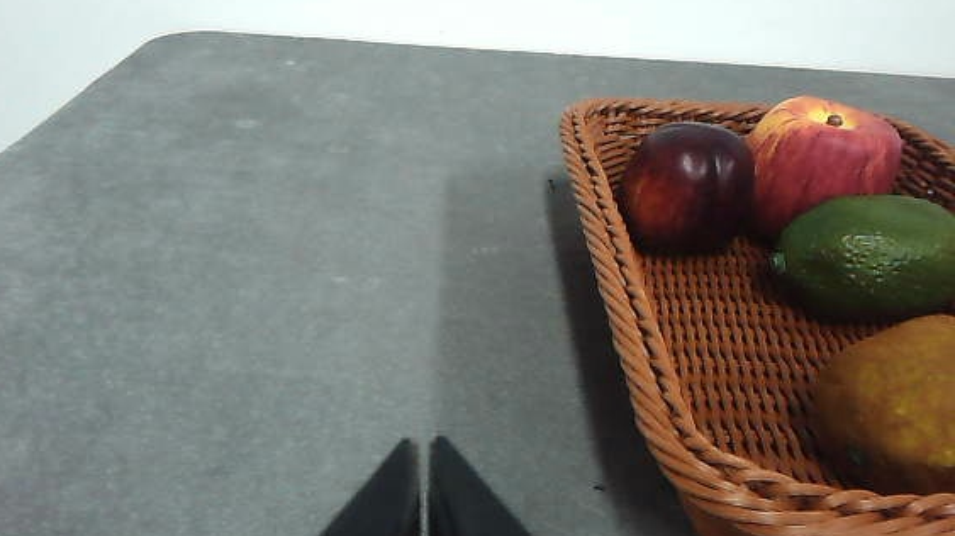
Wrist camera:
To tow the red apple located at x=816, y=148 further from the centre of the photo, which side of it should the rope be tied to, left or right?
Right

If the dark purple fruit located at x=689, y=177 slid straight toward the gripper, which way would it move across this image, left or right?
Left

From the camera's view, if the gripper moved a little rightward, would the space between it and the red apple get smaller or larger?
Smaller

